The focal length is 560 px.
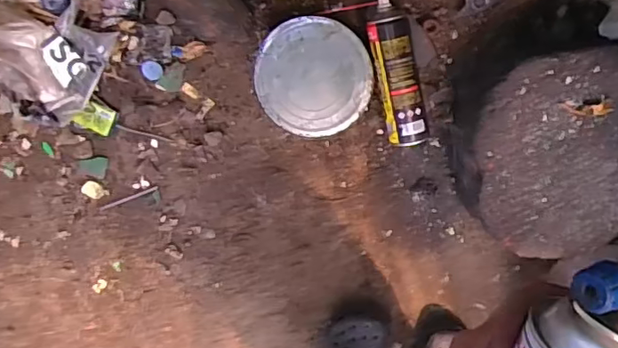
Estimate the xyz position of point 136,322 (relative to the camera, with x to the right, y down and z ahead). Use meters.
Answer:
(-0.297, 0.254, 1.014)

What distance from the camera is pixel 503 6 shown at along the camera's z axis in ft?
2.70

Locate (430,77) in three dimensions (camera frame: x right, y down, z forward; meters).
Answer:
(0.194, -0.153, 0.870)

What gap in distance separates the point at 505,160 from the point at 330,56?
0.991 ft

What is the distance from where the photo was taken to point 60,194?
984 millimetres

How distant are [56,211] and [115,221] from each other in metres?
0.10

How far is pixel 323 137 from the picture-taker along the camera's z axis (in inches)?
35.86

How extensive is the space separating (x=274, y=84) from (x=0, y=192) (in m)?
0.55

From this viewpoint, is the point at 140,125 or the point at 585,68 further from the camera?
the point at 140,125

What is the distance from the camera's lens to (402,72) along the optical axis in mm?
823

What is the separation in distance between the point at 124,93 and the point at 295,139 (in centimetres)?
29.5

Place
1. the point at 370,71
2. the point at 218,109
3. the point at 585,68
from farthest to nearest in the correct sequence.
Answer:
the point at 218,109
the point at 370,71
the point at 585,68

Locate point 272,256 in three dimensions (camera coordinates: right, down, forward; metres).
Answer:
(-0.061, 0.139, 0.979)

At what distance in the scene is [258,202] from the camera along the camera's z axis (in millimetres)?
969

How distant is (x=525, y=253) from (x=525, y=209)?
0.07m

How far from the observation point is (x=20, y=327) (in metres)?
1.05

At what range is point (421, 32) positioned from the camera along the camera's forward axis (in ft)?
2.80

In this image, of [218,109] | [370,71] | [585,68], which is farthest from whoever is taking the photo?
[218,109]

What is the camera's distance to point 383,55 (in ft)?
2.68

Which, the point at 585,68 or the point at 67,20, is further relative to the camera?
the point at 67,20

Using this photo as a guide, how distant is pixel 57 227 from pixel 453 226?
26.20 inches

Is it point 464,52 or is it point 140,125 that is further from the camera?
point 140,125

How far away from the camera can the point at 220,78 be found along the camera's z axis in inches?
36.62
